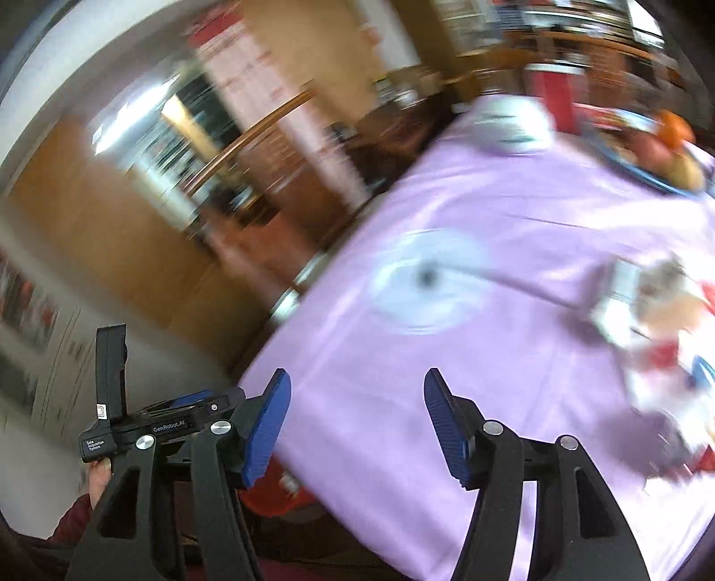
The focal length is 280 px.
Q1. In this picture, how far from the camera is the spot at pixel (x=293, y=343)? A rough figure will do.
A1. The depth is 36 centimetres.

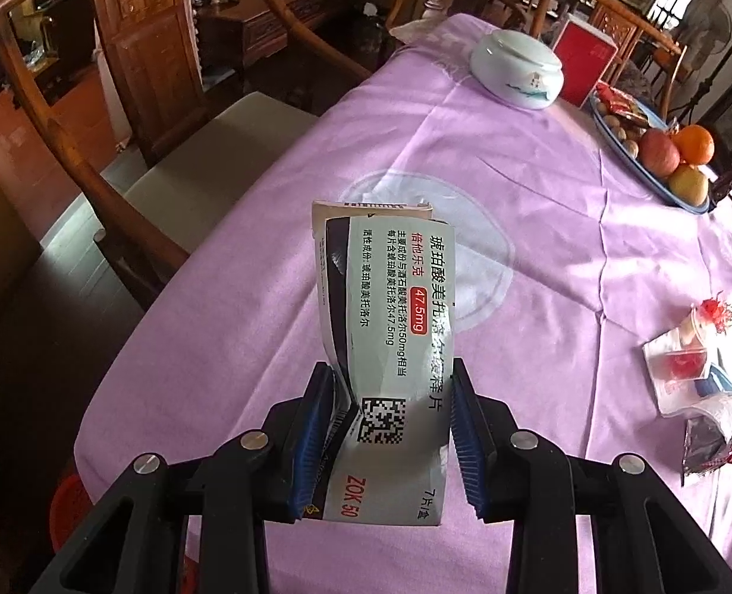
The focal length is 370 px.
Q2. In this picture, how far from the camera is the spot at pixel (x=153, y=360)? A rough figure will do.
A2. The depth is 21 centimetres.

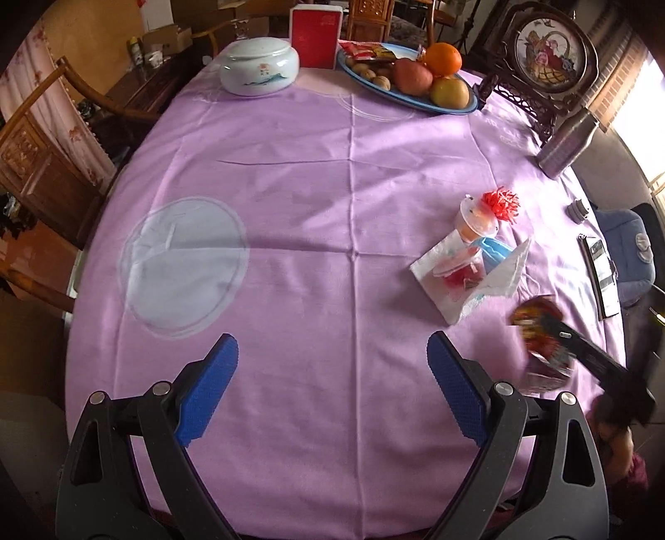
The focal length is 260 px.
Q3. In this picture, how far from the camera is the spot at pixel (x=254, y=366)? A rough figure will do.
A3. The depth is 20 centimetres.

